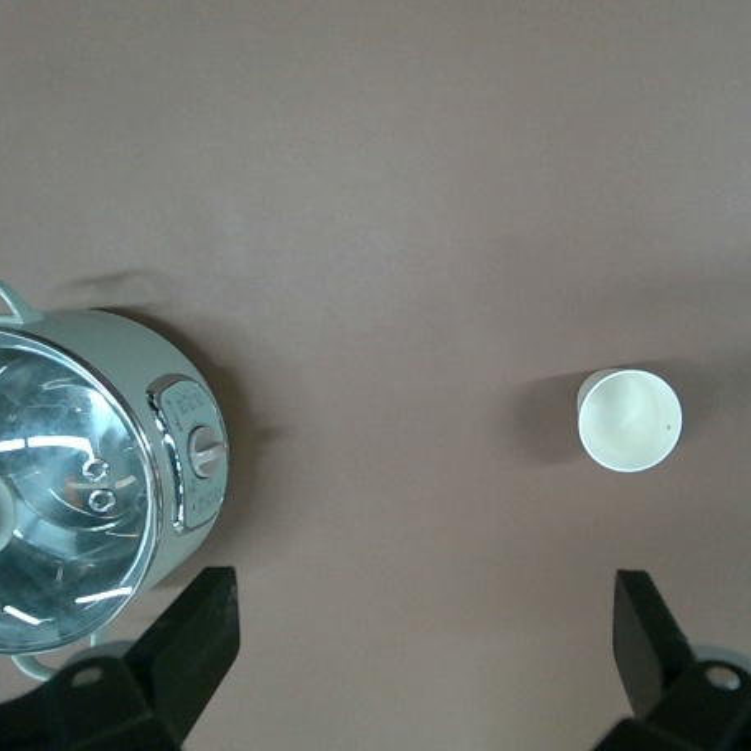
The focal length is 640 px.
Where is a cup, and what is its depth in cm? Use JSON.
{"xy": [628, 405], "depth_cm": 52.8}
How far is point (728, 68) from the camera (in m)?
0.518
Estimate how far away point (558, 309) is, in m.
0.551
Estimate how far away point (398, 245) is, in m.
0.548
